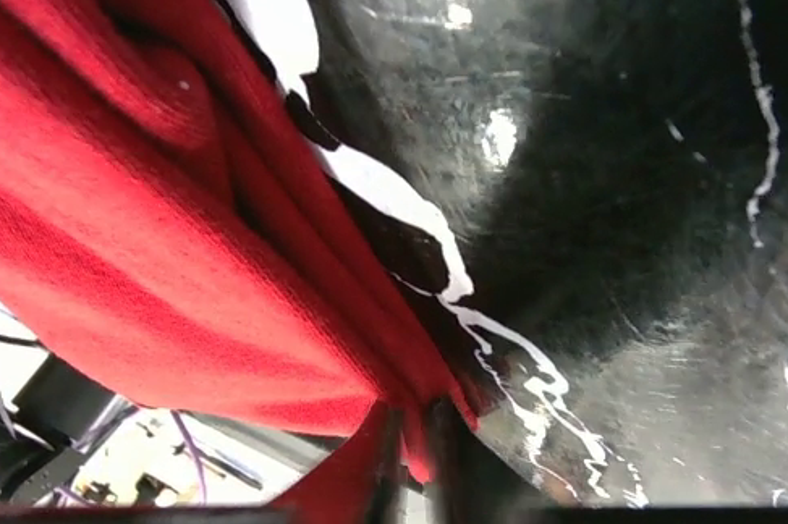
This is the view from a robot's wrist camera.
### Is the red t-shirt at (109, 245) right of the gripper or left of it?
Should be left.

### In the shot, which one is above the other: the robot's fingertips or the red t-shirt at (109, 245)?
In the shot, the red t-shirt at (109, 245) is above the robot's fingertips.

